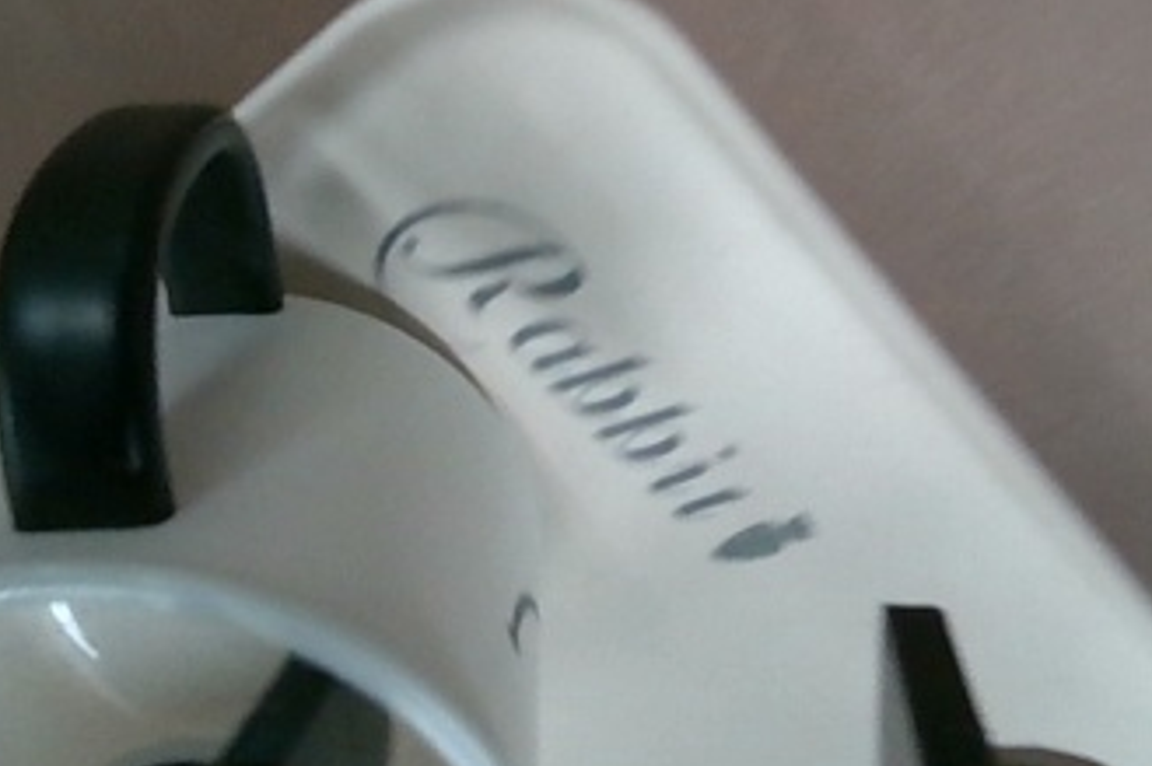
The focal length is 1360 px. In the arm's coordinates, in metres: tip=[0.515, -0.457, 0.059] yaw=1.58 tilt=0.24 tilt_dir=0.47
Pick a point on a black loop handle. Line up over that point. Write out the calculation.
Black loop handle: at (155, 190)
Where the gripper would land: (609, 468)
Gap right in the picture ≈ -0.046 m
Gap up in the picture ≈ 0.068 m
Picture right, in the arm's axes = (cos(yaw), sin(yaw)) = (cos(1.58), sin(1.58)) = (-0.009, 1.000)
Picture up, in the arm's axes = (-sin(yaw), cos(yaw)) = (-1.000, -0.009)
Move = gap right × picture right + gap up × picture up = -0.046 × (-0.009, 1.000) + 0.068 × (-1.000, -0.009) = (-0.068, -0.047) m
Goal = tip + move = (0.515, -0.457) + (-0.068, -0.047) = (0.447, -0.504) m
Length of the move = √((-0.068)² + (-0.047)²) = 0.083 m
Lined up to begin with (within 0.02 m)? 0.083 ≥ 0.02, so no
